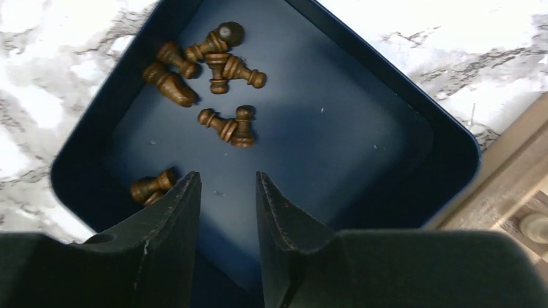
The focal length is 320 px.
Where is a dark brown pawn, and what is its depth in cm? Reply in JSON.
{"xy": [225, 126], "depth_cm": 21.5}
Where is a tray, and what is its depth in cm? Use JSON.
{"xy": [367, 155], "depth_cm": 21.5}
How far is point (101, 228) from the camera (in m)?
0.199
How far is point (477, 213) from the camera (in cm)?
18.7
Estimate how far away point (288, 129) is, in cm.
22.1
